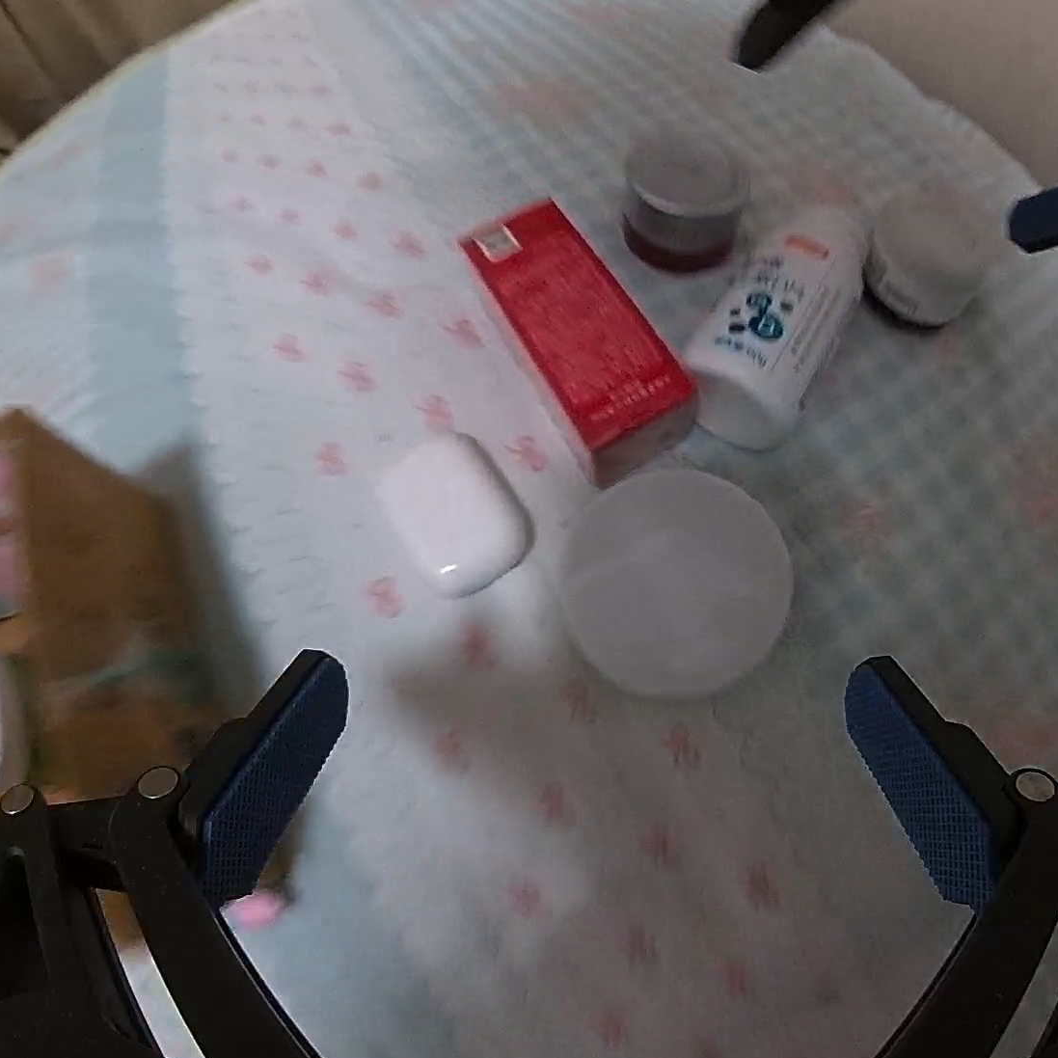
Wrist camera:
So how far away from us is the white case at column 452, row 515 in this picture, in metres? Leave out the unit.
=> 0.212
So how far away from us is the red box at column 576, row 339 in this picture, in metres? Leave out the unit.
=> 0.196
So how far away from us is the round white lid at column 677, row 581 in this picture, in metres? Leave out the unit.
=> 0.178
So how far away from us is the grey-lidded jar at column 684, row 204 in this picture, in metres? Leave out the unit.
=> 0.219
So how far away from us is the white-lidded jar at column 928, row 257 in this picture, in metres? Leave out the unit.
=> 0.218
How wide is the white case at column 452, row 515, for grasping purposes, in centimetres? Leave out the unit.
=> 4.6
